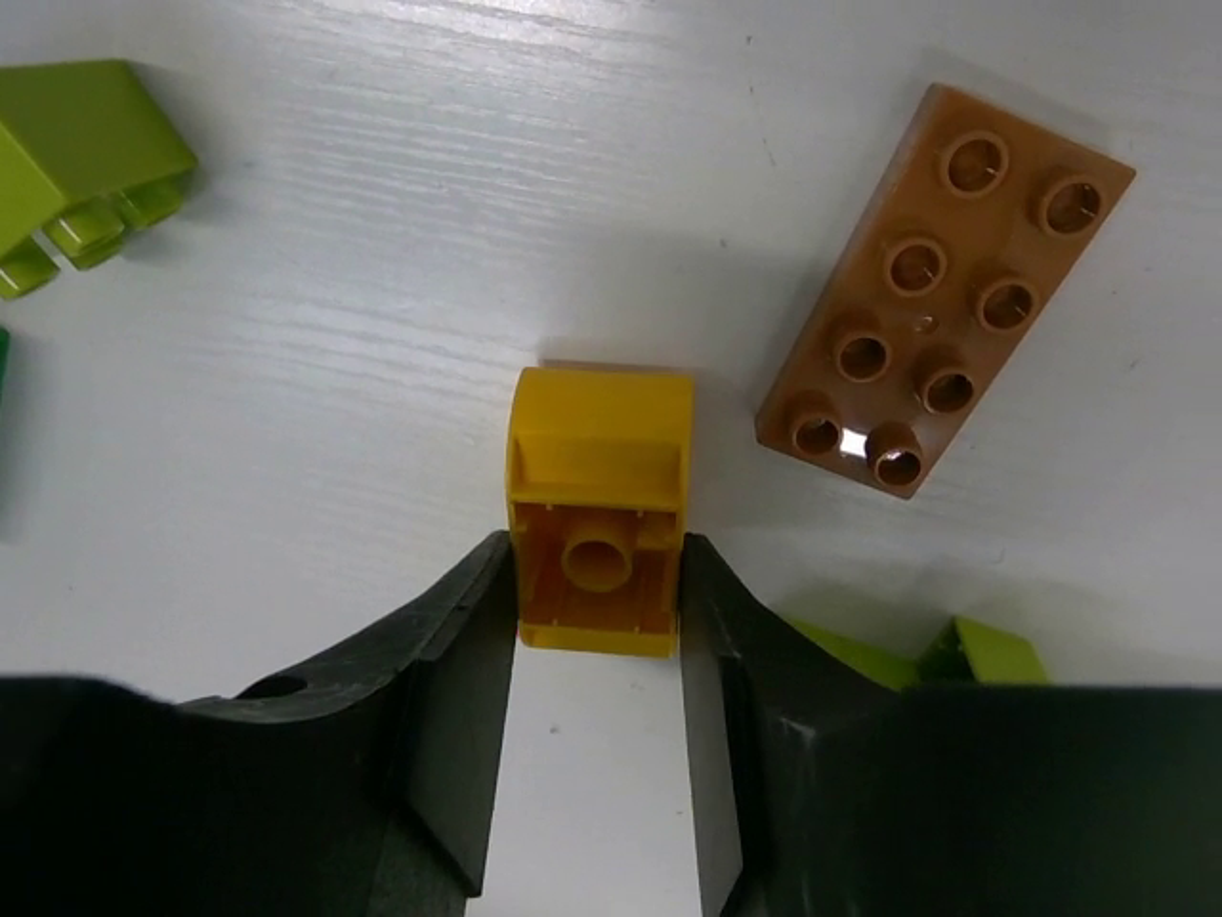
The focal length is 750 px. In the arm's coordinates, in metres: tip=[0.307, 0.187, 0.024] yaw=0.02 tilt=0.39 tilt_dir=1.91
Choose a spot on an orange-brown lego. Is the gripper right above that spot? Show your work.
Orange-brown lego: pixel (986, 209)
Where the gripper would land: (598, 549)
Gap right in the picture ≈ 0.060 m
Gap up in the picture ≈ 0.067 m
Picture right, in the arm's axes = (cos(yaw), sin(yaw)) = (cos(0.02), sin(0.02)) = (1.000, 0.020)
Picture up, in the arm's axes = (-sin(yaw), cos(yaw)) = (-0.020, 1.000)
Move = gap right × picture right + gap up × picture up = 0.060 × (1.000, 0.020) + 0.067 × (-0.020, 1.000) = (0.059, 0.068) m
Target = tip + move = (0.307, 0.187) + (0.059, 0.068) = (0.366, 0.255) m
Distance to move = √(0.059² + 0.068²) = 0.090 m
Lined up (within 0.02 m)? 0.090 ≥ 0.02, so no
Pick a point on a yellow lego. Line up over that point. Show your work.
Yellow lego: pixel (600, 440)
Where the gripper would land: (598, 549)
Gap right in the picture ≈ 0.003 m
Gap up in the picture ≈ 0.029 m
Picture right, in the arm's axes = (cos(yaw), sin(yaw)) = (cos(0.02), sin(0.02)) = (1.000, 0.020)
Picture up, in the arm's axes = (-sin(yaw), cos(yaw)) = (-0.020, 1.000)
Move = gap right × picture right + gap up × picture up = 0.003 × (1.000, 0.020) + 0.029 × (-0.020, 1.000) = (0.002, 0.029) m
Target = tip + move = (0.307, 0.187) + (0.002, 0.029) = (0.309, 0.216) m
Distance to move = √(0.002² + 0.029²) = 0.029 m
Lined up already (within 0.02 m)? 0.029 ≥ 0.02, so no
